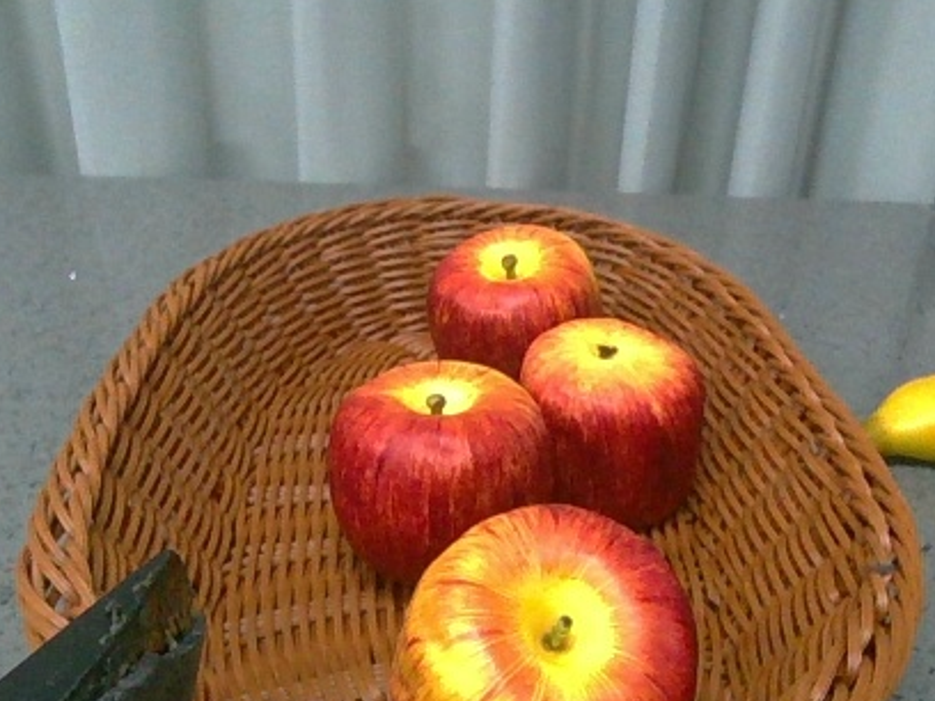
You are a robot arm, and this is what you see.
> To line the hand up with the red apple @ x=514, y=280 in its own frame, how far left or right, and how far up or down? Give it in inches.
Right: 0.3 in, down: 3.0 in
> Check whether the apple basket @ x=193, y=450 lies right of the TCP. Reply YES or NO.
NO
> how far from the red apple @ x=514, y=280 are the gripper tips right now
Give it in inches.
Roughly 10.2 in
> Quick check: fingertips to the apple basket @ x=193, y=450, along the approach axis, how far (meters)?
Roughly 0.189 m
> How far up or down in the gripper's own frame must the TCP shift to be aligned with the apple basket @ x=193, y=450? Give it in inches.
Down: 4.6 in
